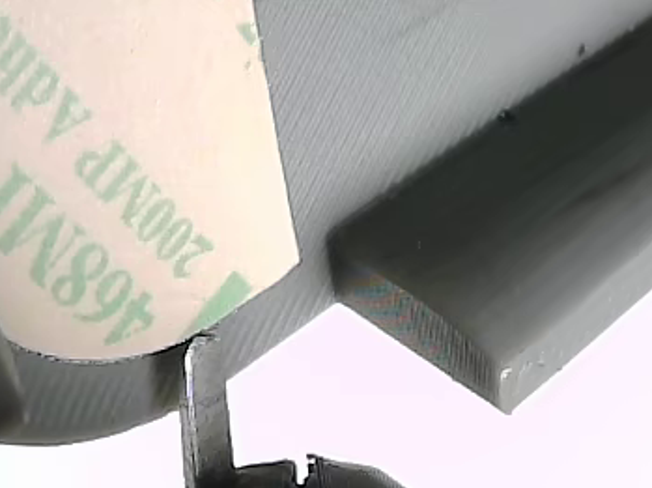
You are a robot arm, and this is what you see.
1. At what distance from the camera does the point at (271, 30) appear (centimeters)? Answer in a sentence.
Seen from the camera, the point at (271, 30) lies at a depth of 10.0 centimeters.
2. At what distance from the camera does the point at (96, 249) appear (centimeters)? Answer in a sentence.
Seen from the camera, the point at (96, 249) lies at a depth of 9.5 centimeters.
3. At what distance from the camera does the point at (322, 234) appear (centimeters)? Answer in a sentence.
Seen from the camera, the point at (322, 234) lies at a depth of 11.6 centimeters.
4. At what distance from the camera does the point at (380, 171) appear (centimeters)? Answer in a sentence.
Seen from the camera, the point at (380, 171) lies at a depth of 11.7 centimeters.
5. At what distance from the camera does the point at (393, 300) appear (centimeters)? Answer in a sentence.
Seen from the camera, the point at (393, 300) lies at a depth of 11.4 centimeters.
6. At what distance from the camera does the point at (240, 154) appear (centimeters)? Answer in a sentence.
Seen from the camera, the point at (240, 154) lies at a depth of 10.2 centimeters.
